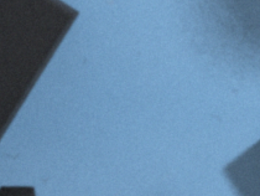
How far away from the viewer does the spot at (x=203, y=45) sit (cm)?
14.4 centimeters.
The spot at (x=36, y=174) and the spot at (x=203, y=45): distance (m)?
0.078 meters.
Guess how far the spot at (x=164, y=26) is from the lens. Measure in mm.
141 millimeters.
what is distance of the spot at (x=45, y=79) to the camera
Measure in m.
0.141 meters.
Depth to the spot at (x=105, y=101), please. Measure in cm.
14.5 centimeters.
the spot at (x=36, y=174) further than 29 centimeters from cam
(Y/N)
N.
